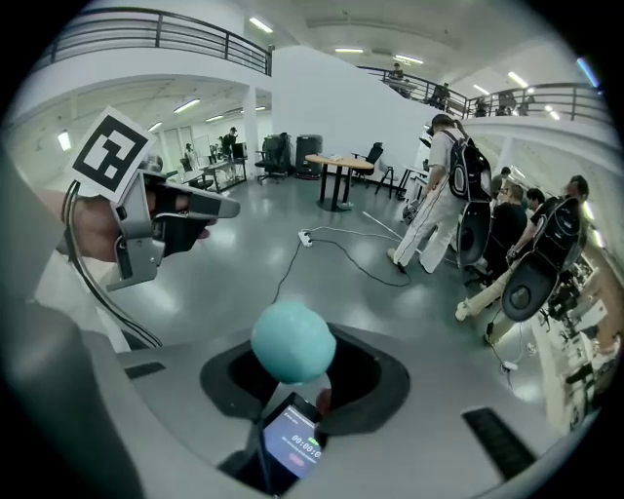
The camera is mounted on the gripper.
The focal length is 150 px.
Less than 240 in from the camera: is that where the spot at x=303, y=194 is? yep
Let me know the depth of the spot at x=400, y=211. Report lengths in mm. roughly 2425 mm
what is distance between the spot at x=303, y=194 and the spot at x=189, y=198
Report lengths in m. roughly 2.667 m
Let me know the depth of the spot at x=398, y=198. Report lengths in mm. roughly 2898 mm
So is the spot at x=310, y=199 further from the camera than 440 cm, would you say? nope
